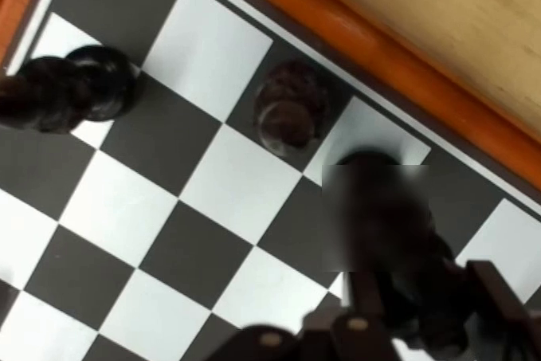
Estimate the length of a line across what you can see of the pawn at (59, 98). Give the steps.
True size ≈ 2.5 cm
Endpoints: (49, 56), (67, 132)
Size in the image = √((67 - 49)² + (132 - 56)²) = 78 px
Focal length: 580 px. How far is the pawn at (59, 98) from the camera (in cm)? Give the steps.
Distance from the camera = focal length · true size / size in the image = 580 · 2.5 / 78 = 18.6 cm
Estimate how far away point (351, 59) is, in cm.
23.9
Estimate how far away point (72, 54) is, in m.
0.230
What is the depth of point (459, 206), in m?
0.256
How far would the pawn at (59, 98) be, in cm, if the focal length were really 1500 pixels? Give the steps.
Distance from the camera = focal length · true size / size in the image = 1500 · 2.5 / 78 = 48.1 cm
